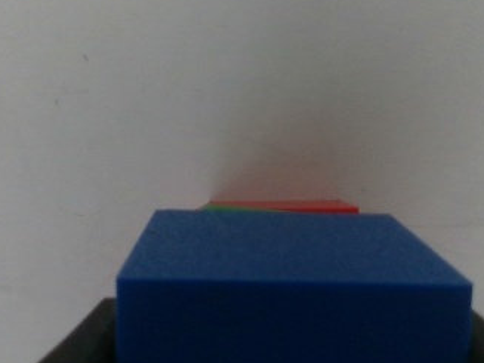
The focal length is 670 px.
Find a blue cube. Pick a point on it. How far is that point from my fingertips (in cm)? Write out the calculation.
Where the fingertips would meet: pixel (280, 350), depth ≈ 11.9 cm
Blue cube: pixel (293, 313), depth ≈ 10.0 cm
Ahead = object depth - fingertip depth = 10.0 - 11.9 = -1.9 cm
Right of the fingertips ≈ 0.1 cm
Down from the fingertips ≈ -1.0 cm
Total distance = sqrt(ahead^2 + right^2 + down^2) = sqrt((-1.9)^2 + 0.1^2 + (-1.0)^2) = 2.1 cm
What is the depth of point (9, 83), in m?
0.24
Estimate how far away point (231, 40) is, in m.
0.24
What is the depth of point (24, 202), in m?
0.24
